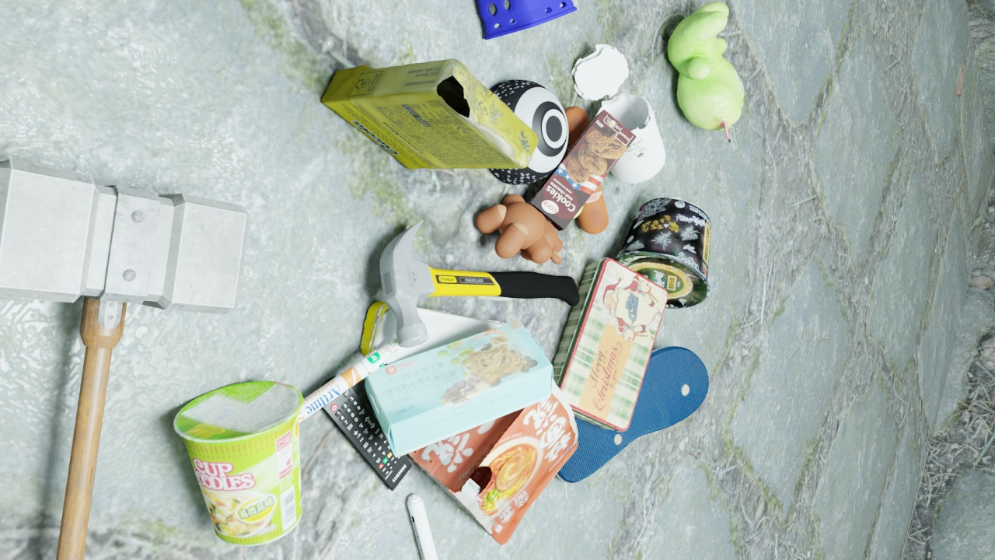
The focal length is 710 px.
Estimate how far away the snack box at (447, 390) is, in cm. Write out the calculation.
Opposite edges: (377, 417), (544, 352)
Real span ≈ 17.7 cm
Span in the image = √((544 − 377)² + (417 − 352)²) = 179 px
Distance = focal length × real span ÷ span in the image = 710 × 17.7 ÷ 179 = 70.2 cm
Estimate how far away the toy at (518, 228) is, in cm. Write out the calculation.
Opposite edges: (476, 227), (556, 228)
Real span ≈ 9.3 cm
Span in the image = √((556 − 476)² + (228 − 227)²) = 80 px
Distance = focal length × real span ÷ span in the image = 710 × 9.3 ÷ 80 = 82.5 cm
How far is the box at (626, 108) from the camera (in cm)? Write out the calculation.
Opposite edges: (595, 47), (652, 178)
Real span ≈ 18.5 cm
Span in the image = √((652 − 595)² + (178 − 47)²) = 143 px
Distance = focal length × real span ÷ span in the image = 710 × 18.5 ÷ 143 = 91.9 cm
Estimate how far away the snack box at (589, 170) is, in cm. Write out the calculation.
Opposite edges: (621, 123), (548, 219)
Real span ≈ 14.4 cm
Span in the image = √((621 − 548)² + (219 − 123)²) = 121 px
Distance = focal length × real span ÷ span in the image = 710 × 14.4 ÷ 121 = 84.5 cm
